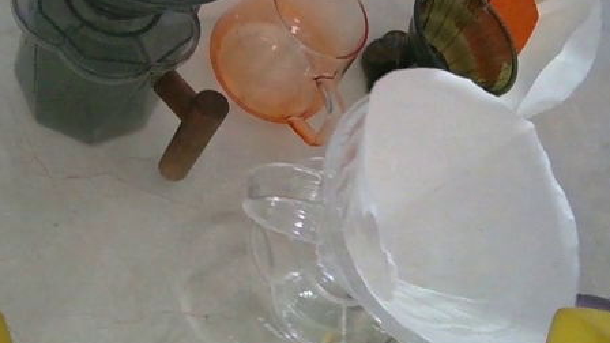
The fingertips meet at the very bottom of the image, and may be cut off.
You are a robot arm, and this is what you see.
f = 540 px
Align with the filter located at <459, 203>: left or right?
right

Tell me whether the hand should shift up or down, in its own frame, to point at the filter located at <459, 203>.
down

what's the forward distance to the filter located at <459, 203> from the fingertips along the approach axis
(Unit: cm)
9.2

